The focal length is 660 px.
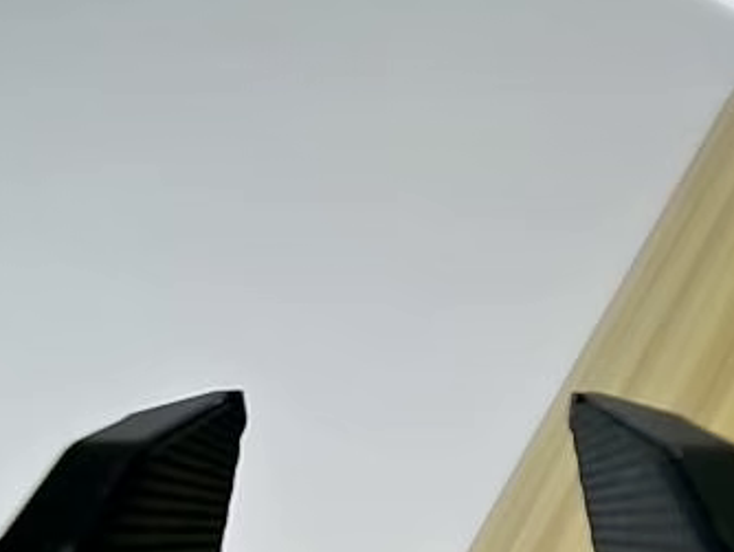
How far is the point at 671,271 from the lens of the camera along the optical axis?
63.6cm

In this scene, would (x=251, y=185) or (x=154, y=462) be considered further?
(x=251, y=185)

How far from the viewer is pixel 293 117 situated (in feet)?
2.381

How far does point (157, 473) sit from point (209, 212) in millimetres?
628

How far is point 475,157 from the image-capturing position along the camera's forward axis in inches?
29.27

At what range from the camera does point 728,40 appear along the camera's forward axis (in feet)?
2.673

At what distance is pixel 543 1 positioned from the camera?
814mm

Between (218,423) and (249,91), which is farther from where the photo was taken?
(249,91)

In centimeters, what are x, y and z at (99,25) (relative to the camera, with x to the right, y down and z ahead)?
(-27.9, -26.1, 73.7)

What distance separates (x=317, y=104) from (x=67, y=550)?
2.325 feet

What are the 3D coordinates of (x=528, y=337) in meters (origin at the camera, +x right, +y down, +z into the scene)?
(0.169, 0.065, 0.685)

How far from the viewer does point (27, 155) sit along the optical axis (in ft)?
2.223

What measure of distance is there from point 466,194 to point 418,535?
1.177 ft

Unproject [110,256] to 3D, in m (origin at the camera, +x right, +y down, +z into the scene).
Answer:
(-0.245, -0.018, 0.651)

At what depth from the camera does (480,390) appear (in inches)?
26.09

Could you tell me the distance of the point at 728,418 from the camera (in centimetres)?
36.5

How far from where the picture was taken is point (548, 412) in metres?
0.655

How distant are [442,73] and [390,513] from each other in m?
0.484

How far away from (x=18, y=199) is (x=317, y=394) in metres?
0.342

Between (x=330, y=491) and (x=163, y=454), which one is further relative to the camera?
(x=330, y=491)

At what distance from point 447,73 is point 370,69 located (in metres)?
0.088
